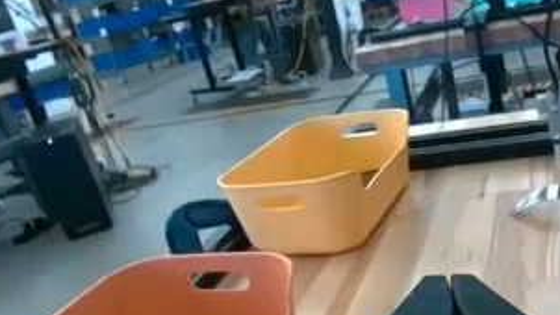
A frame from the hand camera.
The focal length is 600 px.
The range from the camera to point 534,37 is 154.3 centimeters.
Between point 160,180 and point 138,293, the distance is 370.7 centimeters.
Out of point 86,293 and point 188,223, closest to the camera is point 86,293.
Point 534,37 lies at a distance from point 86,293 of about 144.6 centimeters.
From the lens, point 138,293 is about 44.1 centimeters away.
